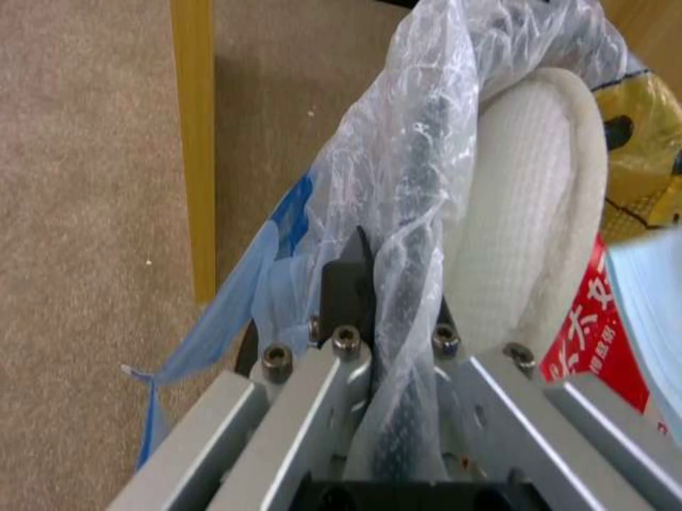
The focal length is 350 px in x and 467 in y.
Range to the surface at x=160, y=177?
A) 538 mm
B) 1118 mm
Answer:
A)
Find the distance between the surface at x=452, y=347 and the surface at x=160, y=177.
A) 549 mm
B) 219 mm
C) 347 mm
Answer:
A)
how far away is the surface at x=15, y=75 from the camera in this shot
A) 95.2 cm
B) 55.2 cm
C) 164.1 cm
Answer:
B)
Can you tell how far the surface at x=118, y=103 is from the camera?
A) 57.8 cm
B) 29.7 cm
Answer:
A)
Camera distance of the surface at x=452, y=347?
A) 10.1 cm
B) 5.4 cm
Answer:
A)
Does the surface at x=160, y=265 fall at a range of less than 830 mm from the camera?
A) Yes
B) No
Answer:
A)
